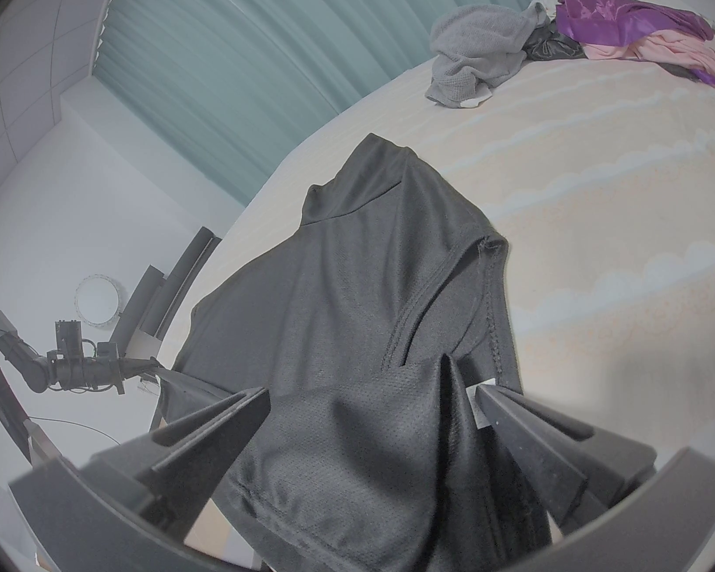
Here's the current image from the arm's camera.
Operator: Checking: how far is the point at [545, 369] from my camera right now? In centimeters, please.
Robot: 7.4
Operator: Checking: how far is the point at [446, 387] from my camera right now? In centimeters, please.
Robot: 8.7
Operator: Checking: how far is the point at [305, 338] from my camera right now? In centimeters, please.
Robot: 17.5
Operator: Checking: how far is the point at [298, 238] from my camera right now? In centimeters, please.
Robot: 29.4
Operator: Checking: how far is the point at [274, 103] from my camera right now? In centimeters, please.
Robot: 135.2
